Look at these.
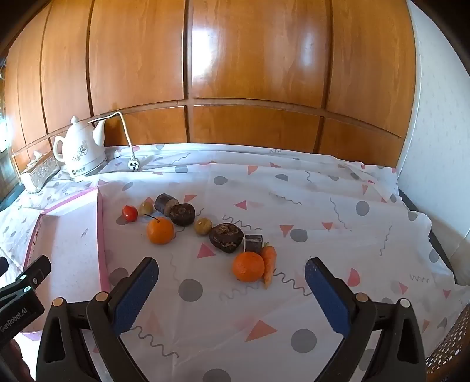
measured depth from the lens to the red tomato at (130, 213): 10.6 inches
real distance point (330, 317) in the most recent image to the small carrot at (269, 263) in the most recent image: 6.0 inches
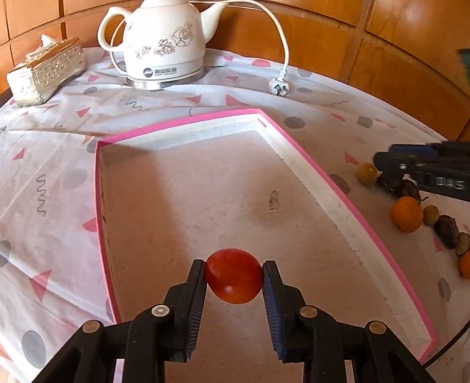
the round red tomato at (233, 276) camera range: 3.9 inches
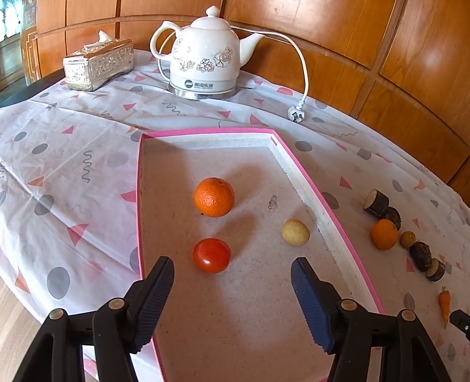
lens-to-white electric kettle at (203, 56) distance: 13.6 inches
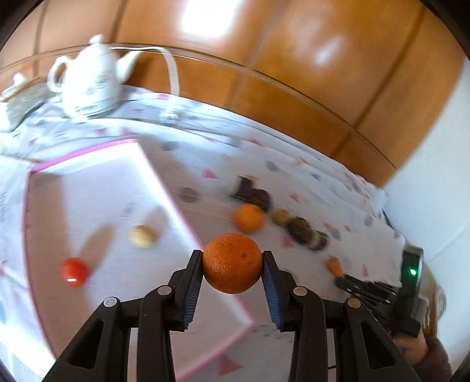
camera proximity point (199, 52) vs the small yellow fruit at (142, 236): The small yellow fruit at (142, 236)
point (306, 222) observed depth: 11.2 inches
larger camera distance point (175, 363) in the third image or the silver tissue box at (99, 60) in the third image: The silver tissue box at (99, 60) in the third image
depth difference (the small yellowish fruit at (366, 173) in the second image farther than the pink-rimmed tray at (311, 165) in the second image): 1.2 inches
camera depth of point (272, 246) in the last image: 10.0 inches
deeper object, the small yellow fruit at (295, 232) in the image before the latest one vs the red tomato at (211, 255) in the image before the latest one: The small yellow fruit
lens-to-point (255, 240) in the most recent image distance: 9.8 inches
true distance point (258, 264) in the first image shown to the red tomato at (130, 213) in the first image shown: 8.6 inches
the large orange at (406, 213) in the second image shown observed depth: 7.7 inches
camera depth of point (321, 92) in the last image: 16.4 inches
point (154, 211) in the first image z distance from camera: 11.9 inches
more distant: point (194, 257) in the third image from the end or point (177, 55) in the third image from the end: Point (177, 55) in the third image from the end
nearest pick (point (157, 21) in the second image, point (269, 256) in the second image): Point (269, 256) in the second image
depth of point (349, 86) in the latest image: 15.4 inches
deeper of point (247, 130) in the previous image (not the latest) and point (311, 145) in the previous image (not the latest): Point (311, 145) in the previous image (not the latest)
